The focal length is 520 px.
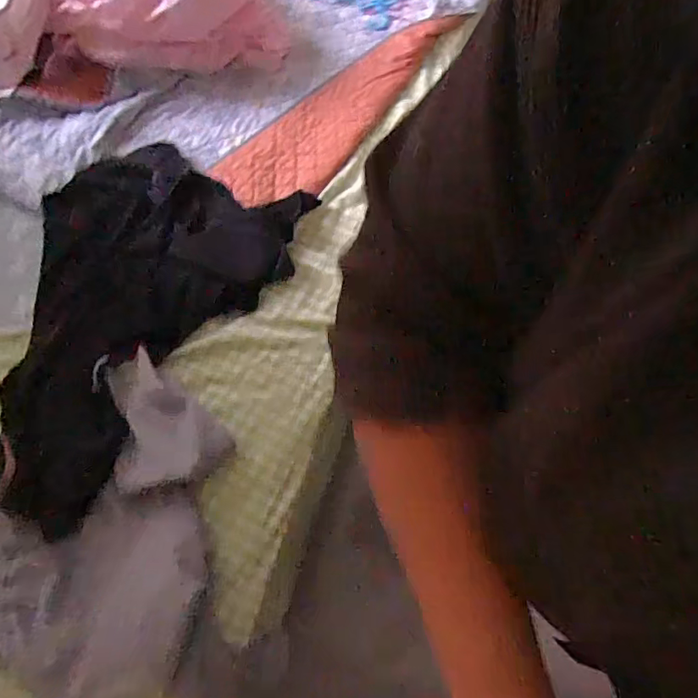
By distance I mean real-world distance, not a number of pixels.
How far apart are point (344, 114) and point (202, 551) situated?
77.8 centimetres

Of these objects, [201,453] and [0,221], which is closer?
[201,453]

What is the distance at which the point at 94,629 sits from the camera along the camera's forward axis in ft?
2.169

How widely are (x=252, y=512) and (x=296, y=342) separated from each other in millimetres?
255

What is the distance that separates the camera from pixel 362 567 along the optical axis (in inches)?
29.15

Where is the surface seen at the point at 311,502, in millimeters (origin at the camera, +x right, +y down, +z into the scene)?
(-54, 215, 738)

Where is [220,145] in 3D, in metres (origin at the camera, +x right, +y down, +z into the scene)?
(-0.238, -0.376, 0.936)

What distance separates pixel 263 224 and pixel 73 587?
59.3cm

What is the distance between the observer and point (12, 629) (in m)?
0.641

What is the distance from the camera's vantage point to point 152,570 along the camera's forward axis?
693mm

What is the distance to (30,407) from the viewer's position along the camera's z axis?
2.491ft

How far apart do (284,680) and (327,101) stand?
946mm

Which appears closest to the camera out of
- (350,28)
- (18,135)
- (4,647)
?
(4,647)

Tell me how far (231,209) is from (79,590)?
1.952 ft

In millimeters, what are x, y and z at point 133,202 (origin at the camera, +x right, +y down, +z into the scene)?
(-365, -249, 857)

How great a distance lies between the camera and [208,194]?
0.858 metres

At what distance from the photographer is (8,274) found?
84.2cm

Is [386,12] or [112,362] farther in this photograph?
[386,12]

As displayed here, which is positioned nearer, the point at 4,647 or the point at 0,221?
the point at 4,647

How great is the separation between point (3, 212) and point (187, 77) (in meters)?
0.410

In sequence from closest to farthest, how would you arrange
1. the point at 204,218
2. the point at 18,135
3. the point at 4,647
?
the point at 4,647 < the point at 204,218 < the point at 18,135

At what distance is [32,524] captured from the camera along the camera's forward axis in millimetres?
684

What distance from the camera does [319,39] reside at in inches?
40.07
